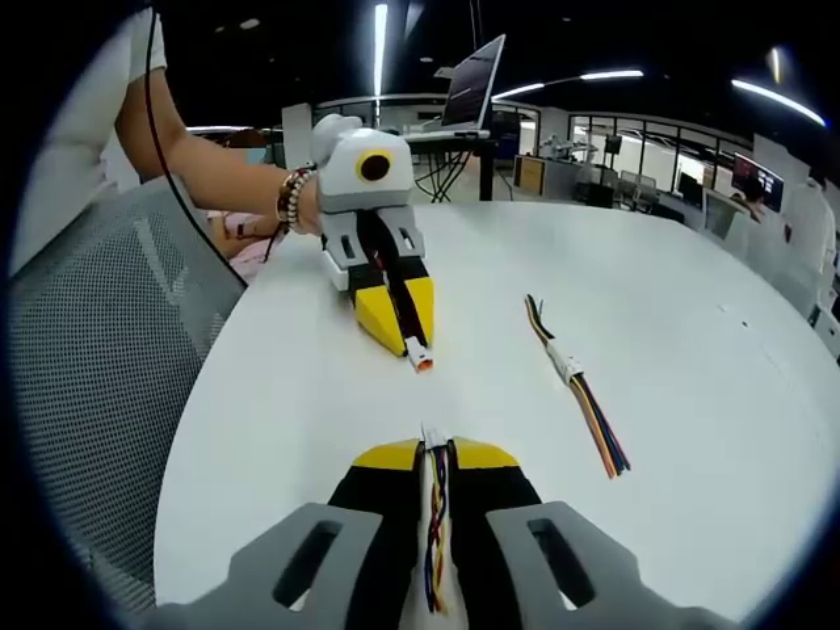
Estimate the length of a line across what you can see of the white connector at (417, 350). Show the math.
Physical span ≈ 2.3 cm
Endpoints: (411, 338), (427, 369)
Span in pixels = √((427 − 411)² + (369 − 338)²) = 35 px
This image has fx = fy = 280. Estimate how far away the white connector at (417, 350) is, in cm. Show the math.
Depth = focal length × physical span ÷ span in pixels = 280 × 2.3 ÷ 35 = 18.4 cm
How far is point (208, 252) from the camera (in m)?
0.227
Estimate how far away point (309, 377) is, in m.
0.164
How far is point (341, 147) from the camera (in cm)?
16.8
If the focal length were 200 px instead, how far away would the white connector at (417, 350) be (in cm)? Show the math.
Depth = focal length × physical span ÷ span in pixels = 200 × 2.3 ÷ 35 = 13.1 cm
